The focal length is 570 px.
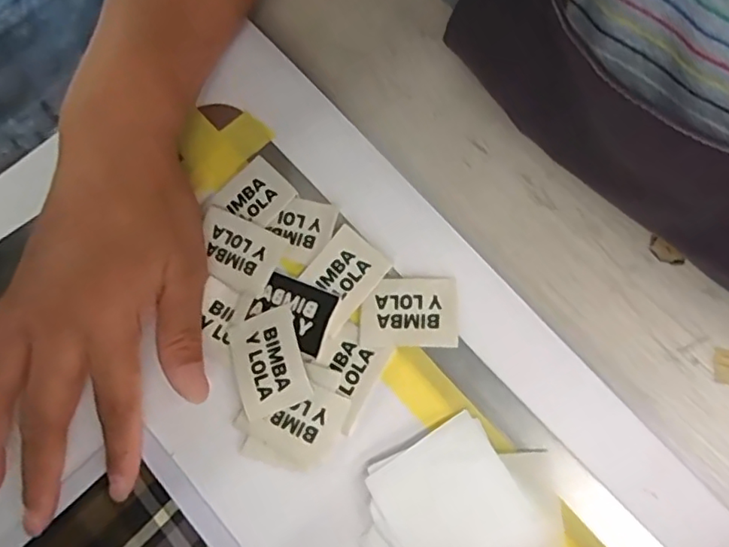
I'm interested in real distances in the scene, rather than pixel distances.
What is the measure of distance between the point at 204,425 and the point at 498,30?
235 mm

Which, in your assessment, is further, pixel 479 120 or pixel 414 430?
pixel 479 120

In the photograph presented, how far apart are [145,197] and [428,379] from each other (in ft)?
0.53

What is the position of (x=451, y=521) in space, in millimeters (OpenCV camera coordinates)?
(39, 109, 259)

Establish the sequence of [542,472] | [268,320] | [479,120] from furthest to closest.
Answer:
[479,120], [268,320], [542,472]

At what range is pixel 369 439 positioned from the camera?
27.8 centimetres

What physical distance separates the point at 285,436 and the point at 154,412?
68mm

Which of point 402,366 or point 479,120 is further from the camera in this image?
point 479,120

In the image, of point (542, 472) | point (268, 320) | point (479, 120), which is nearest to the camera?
point (542, 472)

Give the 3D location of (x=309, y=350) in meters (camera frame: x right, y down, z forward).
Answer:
(-0.026, 0.038, 0.286)

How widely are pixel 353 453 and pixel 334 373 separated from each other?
38mm

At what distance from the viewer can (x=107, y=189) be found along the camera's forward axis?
26.9 centimetres

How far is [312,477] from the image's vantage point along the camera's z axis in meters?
0.28

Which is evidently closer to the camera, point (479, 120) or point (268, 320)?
point (268, 320)

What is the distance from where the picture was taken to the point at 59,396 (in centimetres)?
26.4

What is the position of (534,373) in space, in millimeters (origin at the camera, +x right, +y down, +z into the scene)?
(85, 49, 281)

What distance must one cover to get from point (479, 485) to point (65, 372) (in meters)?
0.19

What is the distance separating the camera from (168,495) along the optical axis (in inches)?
11.24

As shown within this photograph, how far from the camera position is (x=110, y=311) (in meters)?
0.26

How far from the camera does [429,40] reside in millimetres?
345

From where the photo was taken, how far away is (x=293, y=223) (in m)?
0.30

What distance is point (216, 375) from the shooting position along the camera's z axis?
11.55 inches
